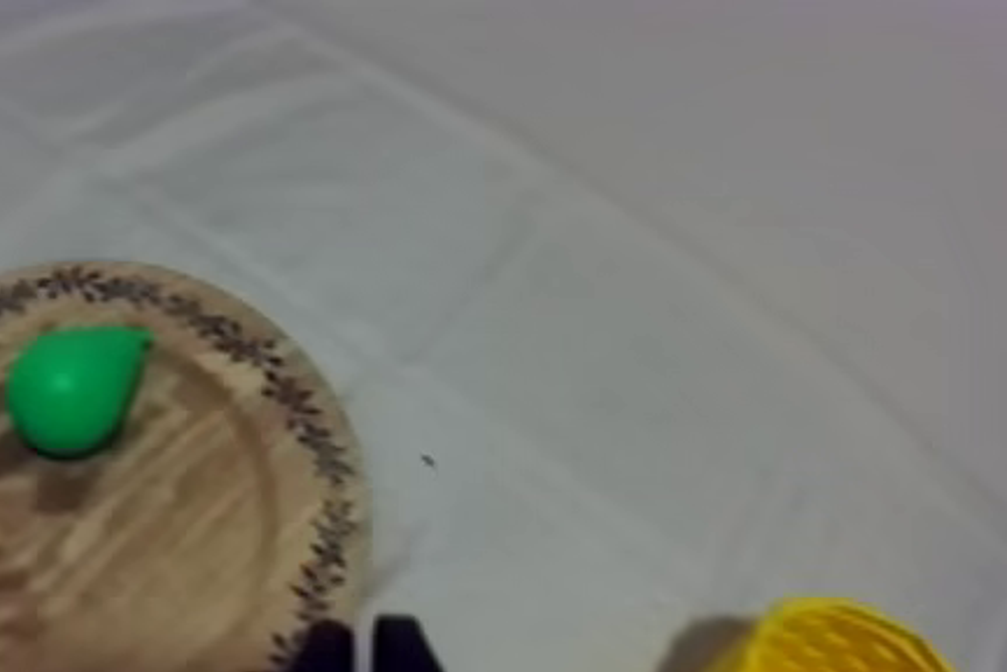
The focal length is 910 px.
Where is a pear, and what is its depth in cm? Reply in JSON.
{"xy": [75, 369], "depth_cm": 42.6}
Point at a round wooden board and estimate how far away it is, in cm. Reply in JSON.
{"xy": [66, 605], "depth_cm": 43.0}
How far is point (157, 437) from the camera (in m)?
0.476
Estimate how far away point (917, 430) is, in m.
0.583
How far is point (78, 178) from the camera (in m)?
0.538
